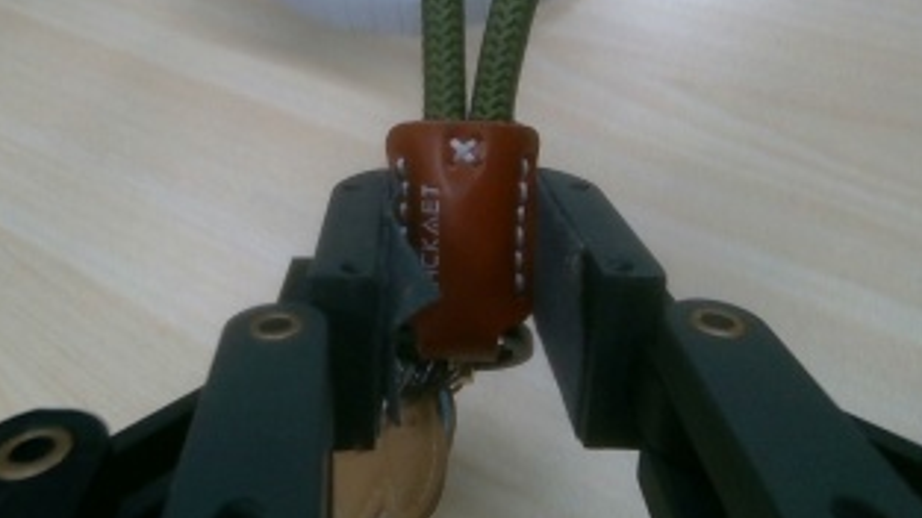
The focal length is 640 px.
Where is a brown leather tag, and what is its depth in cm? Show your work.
Pixel: (461, 160)
Endpoints: (462, 122), (462, 360)
Apparent span = 360 − 122 = 238 px
Real span ≈ 3.2 cm
Depth = focal length × real span ÷ apparent span = 640 × 3.2 ÷ 238 = 8.6 cm
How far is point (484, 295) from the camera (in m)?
0.082
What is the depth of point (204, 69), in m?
0.240
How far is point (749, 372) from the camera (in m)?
0.060
